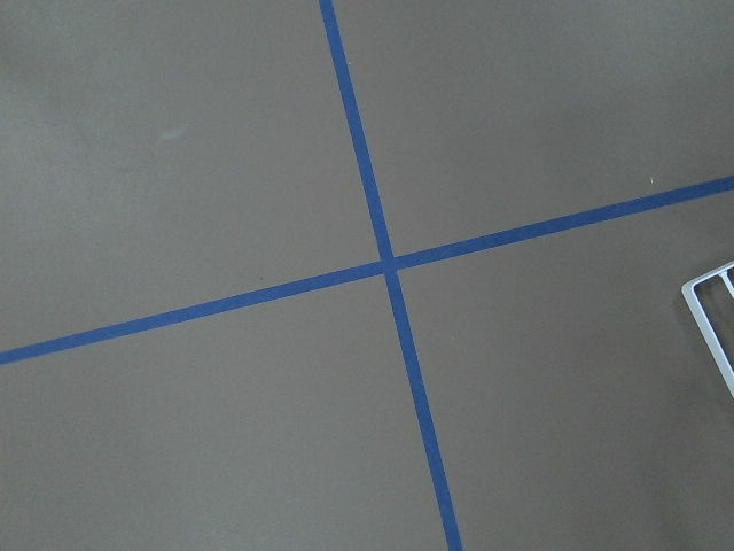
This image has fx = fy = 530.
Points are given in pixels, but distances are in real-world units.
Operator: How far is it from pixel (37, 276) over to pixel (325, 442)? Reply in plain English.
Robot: 267 mm or so.
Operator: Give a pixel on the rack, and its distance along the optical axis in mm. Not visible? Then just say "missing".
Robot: (713, 316), 376 mm
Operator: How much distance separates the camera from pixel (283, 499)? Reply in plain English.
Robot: Pixel (283, 499) sits about 400 mm away.
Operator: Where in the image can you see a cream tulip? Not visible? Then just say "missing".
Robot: missing
